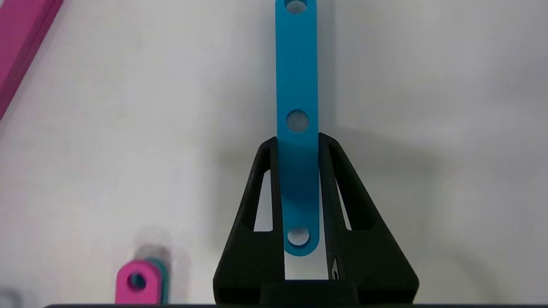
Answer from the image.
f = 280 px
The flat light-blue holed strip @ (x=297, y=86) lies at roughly 11.8 centimetres from the camera.
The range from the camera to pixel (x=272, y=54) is 13.2 centimetres.
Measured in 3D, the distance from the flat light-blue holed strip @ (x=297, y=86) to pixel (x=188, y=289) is 11.1 centimetres.
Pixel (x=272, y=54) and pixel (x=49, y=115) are 11.5 centimetres apart.
